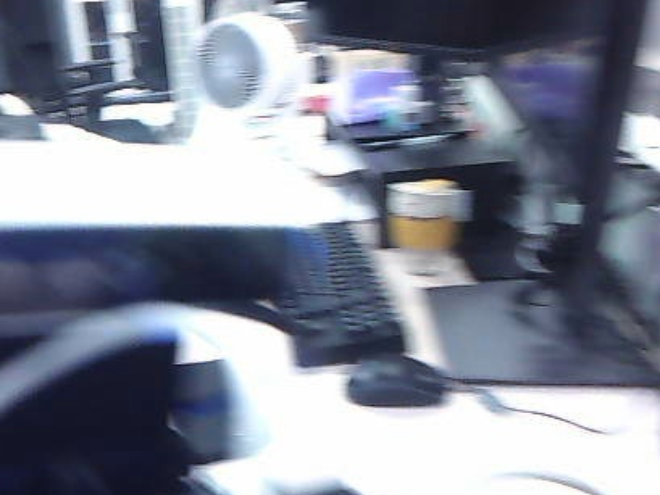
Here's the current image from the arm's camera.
Query: Give me the depth of point 420,315. In inches, please.
Result: approximately 37.2 inches
Query: Which is closer to where the photo was taken from, point 71,361 or point 507,21?
Result: point 71,361
Query: distance from camera to point 384,413, in inches?
Result: approximately 29.8 inches
Query: how far is point 384,413 from point 79,271 in real life
In inches, please.
Result: approximately 26.4 inches
Query: Range to point 430,41, in inches?
Result: approximately 46.9 inches
Query: what is distance of point 79,271 to the camera
In inches, please.
Result: approximately 4.5 inches
